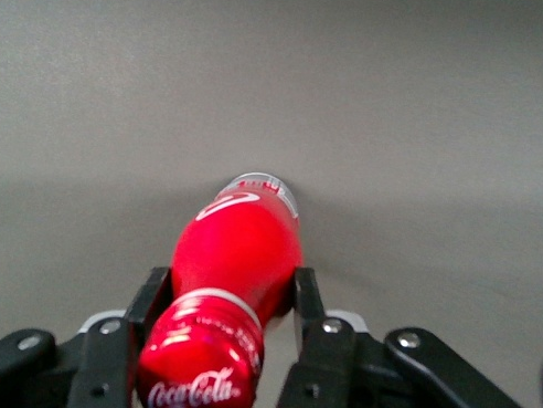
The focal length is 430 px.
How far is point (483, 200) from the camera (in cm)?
26.8
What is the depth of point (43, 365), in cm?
10.1
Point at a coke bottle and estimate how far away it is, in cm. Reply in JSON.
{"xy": [232, 281], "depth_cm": 12.8}
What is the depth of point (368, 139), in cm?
27.0
